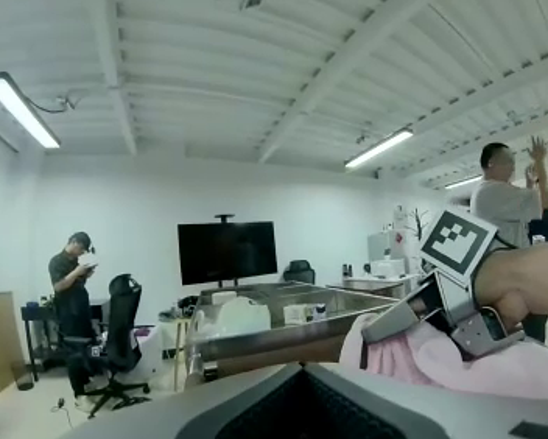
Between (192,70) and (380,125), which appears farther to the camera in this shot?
(380,125)

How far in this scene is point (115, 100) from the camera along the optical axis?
1935 mm

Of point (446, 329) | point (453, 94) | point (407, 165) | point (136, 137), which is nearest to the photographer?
point (446, 329)

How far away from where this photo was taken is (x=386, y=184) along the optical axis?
4.754 metres

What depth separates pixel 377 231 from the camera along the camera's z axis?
4.428 m

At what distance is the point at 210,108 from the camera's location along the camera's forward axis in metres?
2.593

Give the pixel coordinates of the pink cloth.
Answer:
(503, 368)

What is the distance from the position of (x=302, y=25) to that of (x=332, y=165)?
9.432 feet

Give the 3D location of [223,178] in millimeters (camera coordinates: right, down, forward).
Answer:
(-744, -608, 3451)

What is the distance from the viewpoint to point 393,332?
0.219 metres

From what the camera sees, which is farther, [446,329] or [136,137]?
[136,137]

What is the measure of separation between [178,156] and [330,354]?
344.0 cm

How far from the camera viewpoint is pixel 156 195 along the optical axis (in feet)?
10.052

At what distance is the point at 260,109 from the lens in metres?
2.699

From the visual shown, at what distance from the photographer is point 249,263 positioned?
2.971 meters

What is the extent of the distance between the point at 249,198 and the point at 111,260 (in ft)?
6.810

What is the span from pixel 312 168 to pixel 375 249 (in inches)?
75.21

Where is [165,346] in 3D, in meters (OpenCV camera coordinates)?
(-1.379, 1.537, 2.577)
